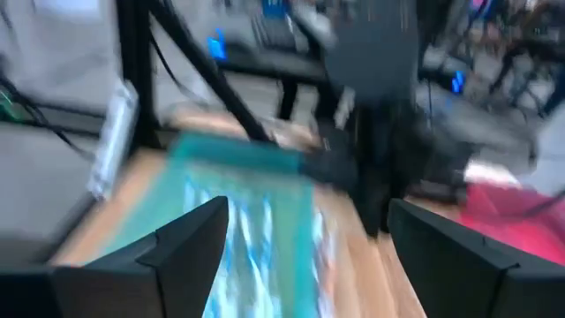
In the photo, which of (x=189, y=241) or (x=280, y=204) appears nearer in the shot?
(x=189, y=241)

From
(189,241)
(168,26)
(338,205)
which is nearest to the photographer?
(189,241)

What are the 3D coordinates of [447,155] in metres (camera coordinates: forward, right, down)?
(0.229, 0.132, -0.004)

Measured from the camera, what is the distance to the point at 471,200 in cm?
45.7

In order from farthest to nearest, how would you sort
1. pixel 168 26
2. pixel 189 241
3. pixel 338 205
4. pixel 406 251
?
pixel 338 205, pixel 168 26, pixel 406 251, pixel 189 241

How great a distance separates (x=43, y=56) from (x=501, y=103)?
199.27 inches

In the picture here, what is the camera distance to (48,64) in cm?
218.6

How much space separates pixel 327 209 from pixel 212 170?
181 mm

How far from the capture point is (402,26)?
0.18 m

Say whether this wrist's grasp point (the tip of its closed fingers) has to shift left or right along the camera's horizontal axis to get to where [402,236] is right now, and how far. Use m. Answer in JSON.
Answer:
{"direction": "right", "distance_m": 0.030}

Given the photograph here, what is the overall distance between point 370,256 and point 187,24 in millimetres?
397

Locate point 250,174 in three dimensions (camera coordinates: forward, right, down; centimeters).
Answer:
(44.0, -4.8, 2.2)

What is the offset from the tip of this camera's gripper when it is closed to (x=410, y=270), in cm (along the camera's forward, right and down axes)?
(-1.8, 3.1, 1.7)

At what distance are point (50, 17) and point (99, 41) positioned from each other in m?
0.74

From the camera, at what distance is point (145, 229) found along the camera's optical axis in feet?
1.09

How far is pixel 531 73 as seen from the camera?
3517mm

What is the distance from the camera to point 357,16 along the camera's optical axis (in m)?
0.20

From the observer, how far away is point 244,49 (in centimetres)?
74.8

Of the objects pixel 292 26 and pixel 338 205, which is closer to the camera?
pixel 338 205

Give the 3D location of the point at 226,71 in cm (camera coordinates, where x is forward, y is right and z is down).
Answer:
(73.9, -14.3, -22.9)

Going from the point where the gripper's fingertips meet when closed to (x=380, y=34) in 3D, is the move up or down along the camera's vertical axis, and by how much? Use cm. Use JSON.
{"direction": "up", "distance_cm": 10.2}

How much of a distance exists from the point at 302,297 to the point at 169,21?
1.164 feet

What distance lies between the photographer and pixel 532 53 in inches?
133.87

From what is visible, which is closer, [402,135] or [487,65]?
[402,135]

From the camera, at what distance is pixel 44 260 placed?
28.3 cm

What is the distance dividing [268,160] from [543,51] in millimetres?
4419

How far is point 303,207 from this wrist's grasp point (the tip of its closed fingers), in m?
0.31
